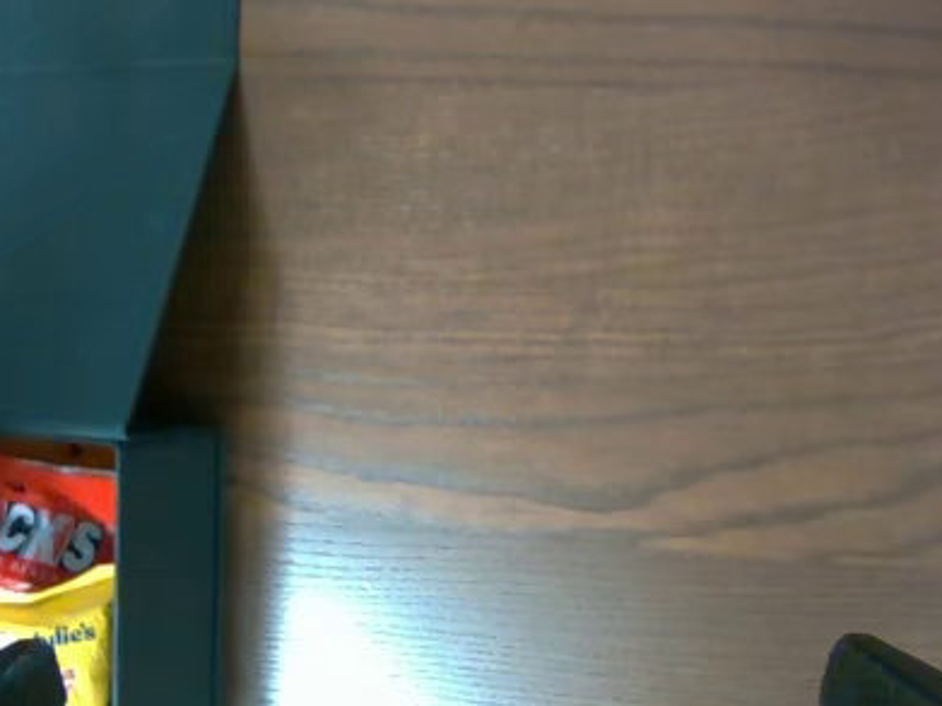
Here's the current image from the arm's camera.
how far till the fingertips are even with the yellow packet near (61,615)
163 millimetres

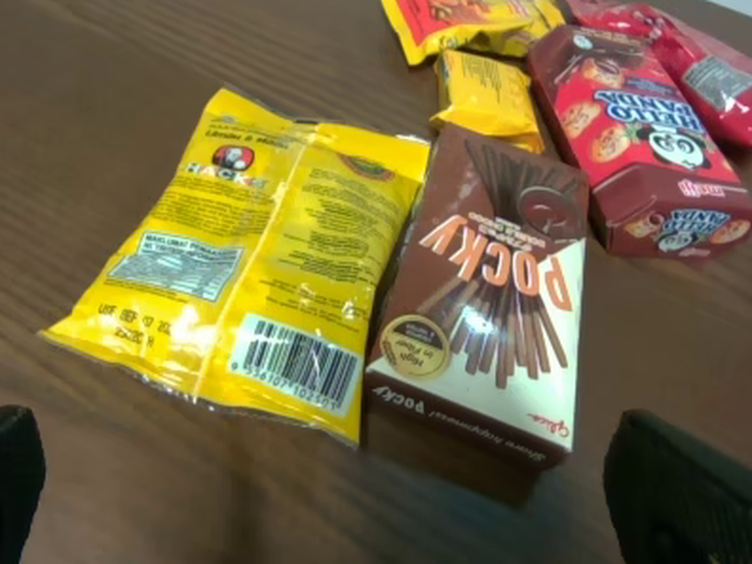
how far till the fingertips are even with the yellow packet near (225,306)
109 millimetres

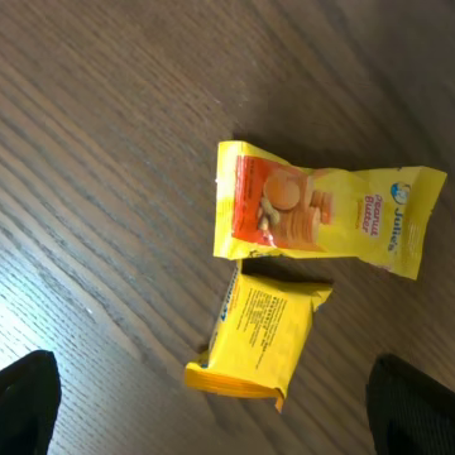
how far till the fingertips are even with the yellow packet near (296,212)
130 millimetres

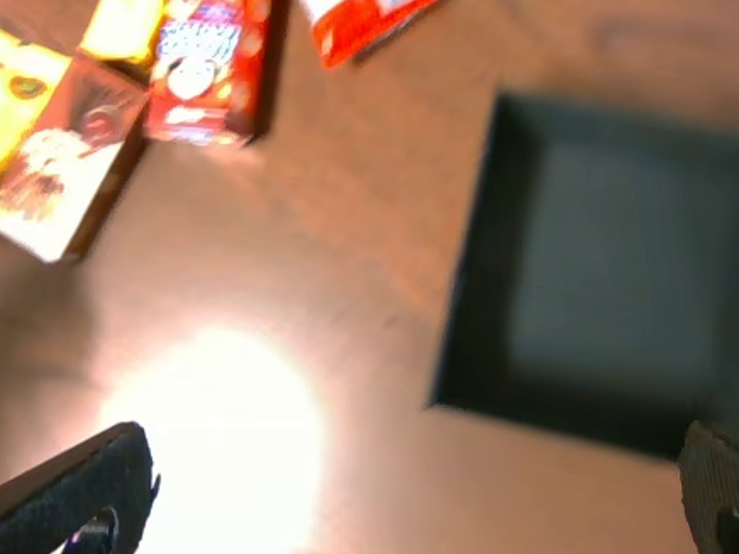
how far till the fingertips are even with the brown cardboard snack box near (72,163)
334 millimetres

